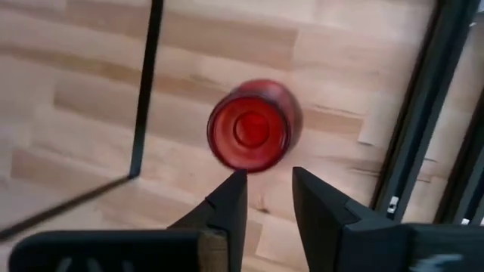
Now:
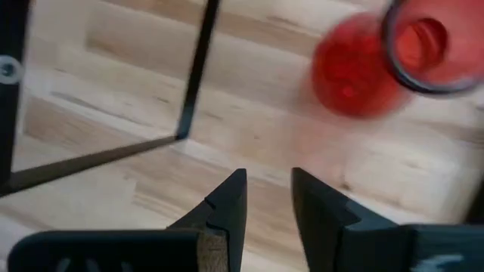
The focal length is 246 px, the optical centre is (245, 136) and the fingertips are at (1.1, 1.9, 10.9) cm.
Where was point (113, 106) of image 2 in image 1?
[79, 153]
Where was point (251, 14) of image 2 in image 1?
[178, 75]
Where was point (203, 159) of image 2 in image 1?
[153, 193]
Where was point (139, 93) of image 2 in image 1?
[99, 141]
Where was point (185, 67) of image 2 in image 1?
[132, 119]
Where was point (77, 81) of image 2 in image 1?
[50, 134]
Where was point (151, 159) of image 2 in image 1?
[113, 195]
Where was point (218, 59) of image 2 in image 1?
[156, 112]
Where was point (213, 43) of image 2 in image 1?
[152, 99]
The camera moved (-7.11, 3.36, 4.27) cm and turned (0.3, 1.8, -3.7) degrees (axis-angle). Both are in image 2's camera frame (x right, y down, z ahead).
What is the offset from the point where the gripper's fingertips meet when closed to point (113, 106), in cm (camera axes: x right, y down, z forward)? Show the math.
In image 1: (79, 153)
Lens distortion: small
Corrected for the turn = (79, 153) rotated by (-0.3, -1.8, 3.7) degrees = (67, 143)
Disparity in x = 67 - 113 = -46 px
Pixels from centre = 67 - 245 = -178 px
Depth = (focal length · move right - pixels from centre · move ahead) / disparity = (246 · (-7.11) - (-178) · 4.27) / (-46) = (-1749.06 - (-760.06)) / (-46) = -989 / (-46) = 21.5 cm
Right of the camera ≈ -11.7 cm
Down from the camera ≈ -2.6 cm
Offset = (right, down, depth) - fingertips = (-11.7, -2.6, 21.5) - (1.1, 1.9, 10.9) = (-12.8, -4.5, 10.6) cm
Would closing now pinch that exact spot? no
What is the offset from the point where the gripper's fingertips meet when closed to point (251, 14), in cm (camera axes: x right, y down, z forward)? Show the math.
In image 1: (178, 75)
Lens distortion: small
Corrected for the turn = (178, 75) rotated by (-0.3, -1.8, 3.7) degrees = (174, 71)
Disparity in x = 174 - 251 = -77 px
Pixels from centre = 174 - 245 = -71 px
Depth = (focal length · move right - pixels from centre · move ahead) / disparity = (246 · (-7.11) - (-71) · 4.27) / (-77) = (-1749.06 - (-303.17)) / (-77) = -1445.89 / (-77) = 18.8 cm
Right of the camera = (x - centre x) · depth / focal length = (251 - 245) · 18.8 / 246 = 0.5 cm
Down from the camera = (y - centre y) · depth / focal length = (14 - 136) · 18.8 / 246 = -9.3 cm
Offset = (right, down, depth) - fingertips = (0.5, -9.3, 18.8) - (1.1, 1.9, 10.9) = (-0.6, -11.2, 7.9) cm
Would closing now pinch that exact spot? no
